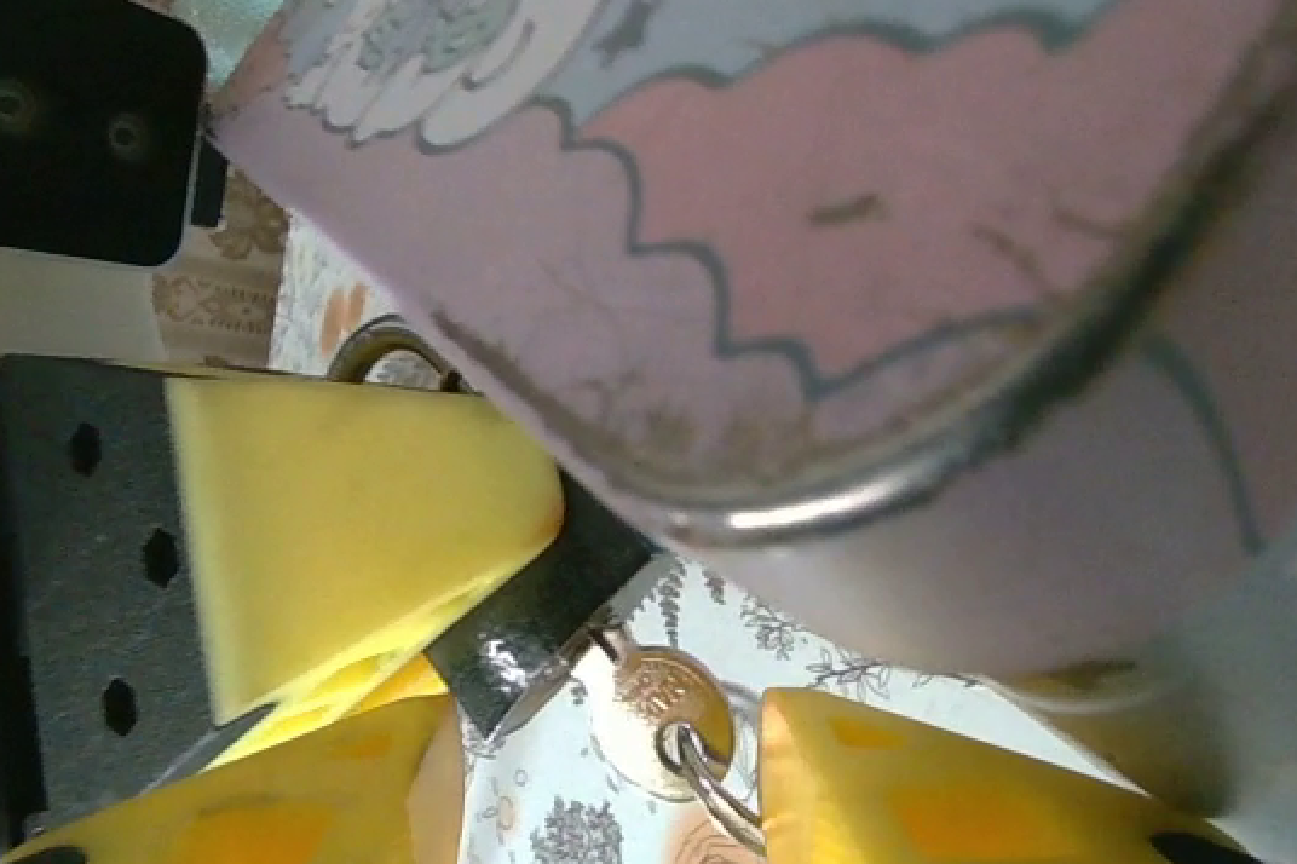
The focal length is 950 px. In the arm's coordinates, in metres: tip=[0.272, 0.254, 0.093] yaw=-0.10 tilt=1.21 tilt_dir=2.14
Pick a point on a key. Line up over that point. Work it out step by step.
Key: pixel (644, 671)
Going straight down, the gripper lands at: (1096, 737)
Offset right in the picture: about -0.004 m
Offset up in the picture: about 0.007 m
Picture right, in the arm's axes = (cos(yaw), sin(yaw)) = (cos(-0.10), sin(-0.10)) = (0.995, -0.100)
Picture up, in the arm's axes = (-sin(yaw), cos(yaw)) = (0.100, 0.995)
Move = offset right * picture right + offset up * picture up = -0.004 * (0.995, -0.100) + 0.007 * (0.100, 0.995) = (-0.003, 0.007) m
Goal = tip + move = (0.272, 0.254) + (-0.003, 0.007) = (0.269, 0.261) m
Distance to move = sqrt((-0.003)^2 + 0.007^2) = 0.008 m
Lined up to begin with (within 0.02 m)? 0.008 < 0.02, so yes
